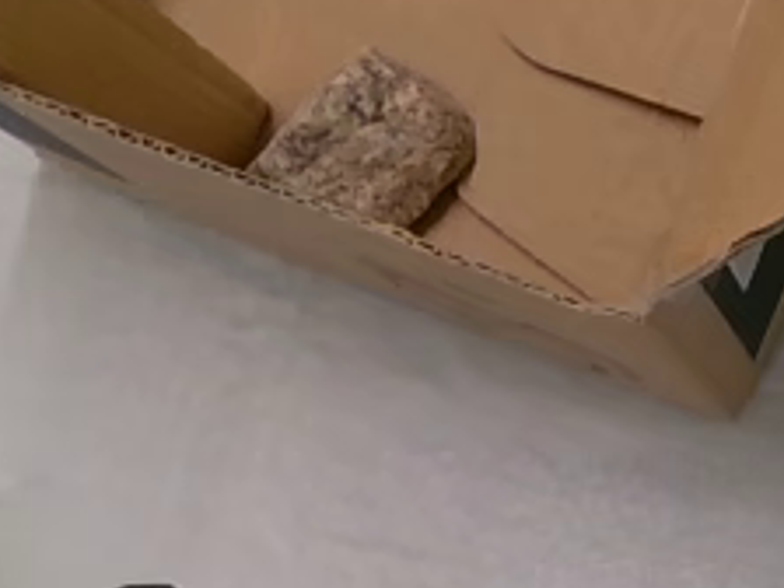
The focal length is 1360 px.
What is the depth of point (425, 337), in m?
0.369
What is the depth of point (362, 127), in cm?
35.8
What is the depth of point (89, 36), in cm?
32.0
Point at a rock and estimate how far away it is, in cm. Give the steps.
Position in the image: (376, 148)
Endpoints: (315, 98), (424, 207)
Size in pixels = sqrt((424 - 315)^2 + (207 - 98)^2) = 154 px
Physical size ≈ 4.0 cm
Depth = focal length * physical size / size in pixels = 1360 * 4.0 / 154 = 35.3 cm
